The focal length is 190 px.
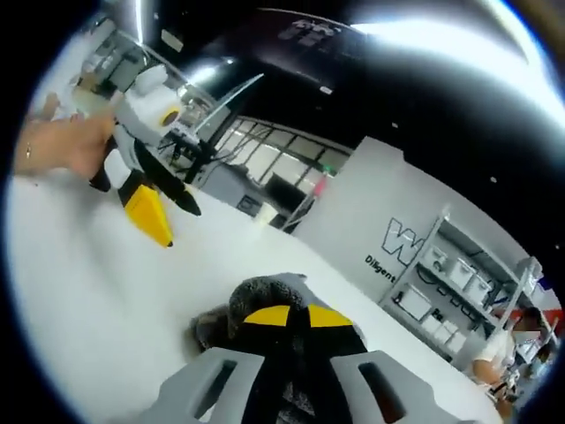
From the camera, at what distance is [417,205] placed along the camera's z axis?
231.6cm

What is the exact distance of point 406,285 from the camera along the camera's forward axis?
1.888 m

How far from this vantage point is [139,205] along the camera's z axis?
3.91 inches

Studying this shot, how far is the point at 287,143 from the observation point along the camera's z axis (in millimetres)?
4671

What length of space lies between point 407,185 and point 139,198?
9.916ft

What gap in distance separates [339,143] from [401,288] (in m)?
3.178

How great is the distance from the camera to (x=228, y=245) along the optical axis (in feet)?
1.202

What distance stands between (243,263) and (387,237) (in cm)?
253.1

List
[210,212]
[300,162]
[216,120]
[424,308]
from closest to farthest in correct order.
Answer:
1. [210,212]
2. [424,308]
3. [300,162]
4. [216,120]

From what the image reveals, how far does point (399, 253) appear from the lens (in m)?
2.275

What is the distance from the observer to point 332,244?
2.733 meters

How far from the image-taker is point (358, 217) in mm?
2657

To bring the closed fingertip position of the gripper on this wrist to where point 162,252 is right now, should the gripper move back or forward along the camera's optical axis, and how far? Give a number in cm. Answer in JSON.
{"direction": "forward", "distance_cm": 6.7}

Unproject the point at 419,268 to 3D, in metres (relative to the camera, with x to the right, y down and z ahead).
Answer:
(1.712, 0.644, 2.054)

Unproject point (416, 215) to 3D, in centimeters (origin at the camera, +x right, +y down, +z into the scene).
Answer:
(178.1, -7.7, 229.2)

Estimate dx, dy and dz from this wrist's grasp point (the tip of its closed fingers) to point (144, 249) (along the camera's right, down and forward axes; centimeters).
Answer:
(-18.8, -2.1, 4.1)

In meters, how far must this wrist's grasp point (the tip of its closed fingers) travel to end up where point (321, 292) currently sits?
0.394

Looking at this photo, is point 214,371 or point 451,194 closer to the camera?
point 214,371

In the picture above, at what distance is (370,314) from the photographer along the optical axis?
584 millimetres

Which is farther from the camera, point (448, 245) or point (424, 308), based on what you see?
point (448, 245)

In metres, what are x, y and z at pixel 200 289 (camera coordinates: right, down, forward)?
(-0.111, 0.083, 0.195)

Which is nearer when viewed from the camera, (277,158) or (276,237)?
(276,237)

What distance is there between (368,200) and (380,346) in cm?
254.2

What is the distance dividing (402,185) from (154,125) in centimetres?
298.8

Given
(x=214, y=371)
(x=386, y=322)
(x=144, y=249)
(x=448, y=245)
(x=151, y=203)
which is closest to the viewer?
(x=214, y=371)

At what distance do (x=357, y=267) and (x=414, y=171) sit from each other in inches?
68.43

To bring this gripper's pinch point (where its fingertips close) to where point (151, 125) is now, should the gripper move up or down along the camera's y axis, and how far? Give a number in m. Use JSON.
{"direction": "up", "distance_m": 0.159}
